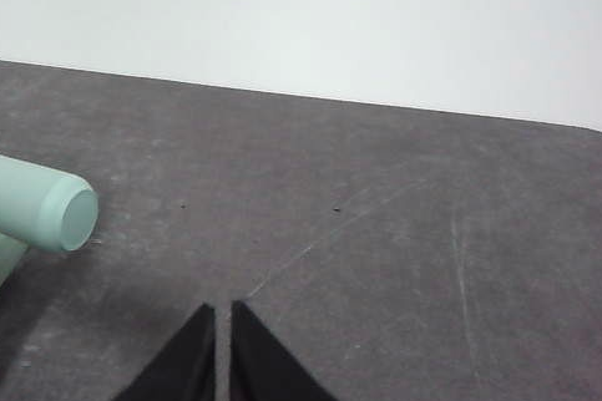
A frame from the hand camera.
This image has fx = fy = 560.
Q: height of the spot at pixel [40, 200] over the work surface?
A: around 118 mm
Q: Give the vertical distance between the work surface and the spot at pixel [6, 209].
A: around 111 mm
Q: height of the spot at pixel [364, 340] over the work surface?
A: around 0 mm
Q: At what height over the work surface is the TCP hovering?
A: around 142 mm
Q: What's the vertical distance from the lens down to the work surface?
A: around 225 mm
